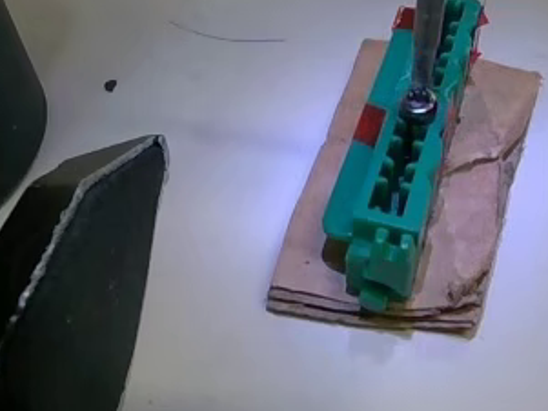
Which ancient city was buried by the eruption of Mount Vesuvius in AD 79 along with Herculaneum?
Pompeii was buried by the eruption.
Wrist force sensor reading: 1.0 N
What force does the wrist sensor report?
1.0 N
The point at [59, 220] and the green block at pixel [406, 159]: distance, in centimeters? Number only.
4.4
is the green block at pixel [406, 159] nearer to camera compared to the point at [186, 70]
yes
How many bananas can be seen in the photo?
None
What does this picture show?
A green plastic slotted piece with red patches rests on brown cardboard on a pale surface, with a metal rod over it and dark gripper parts at the left.
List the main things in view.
Green slotted plastic piece, brown cardboard, metal rod, black gripper parts, small dark speck
